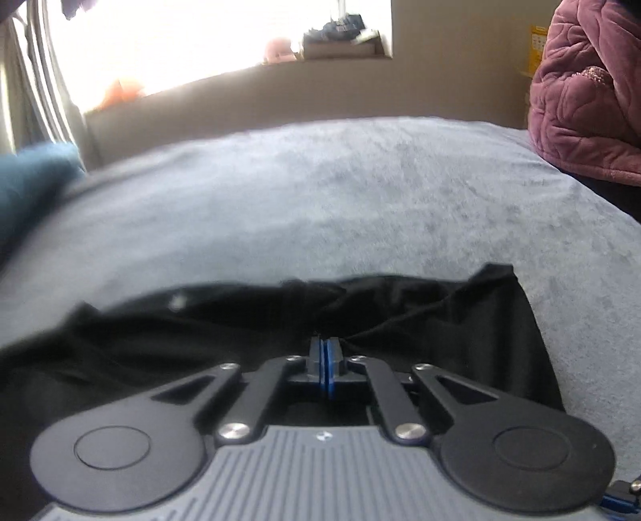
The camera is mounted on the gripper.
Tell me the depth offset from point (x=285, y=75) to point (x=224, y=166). around -716 mm
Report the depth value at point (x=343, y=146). around 357 mm
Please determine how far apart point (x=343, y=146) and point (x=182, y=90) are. around 1125 mm
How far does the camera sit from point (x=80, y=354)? around 144 mm
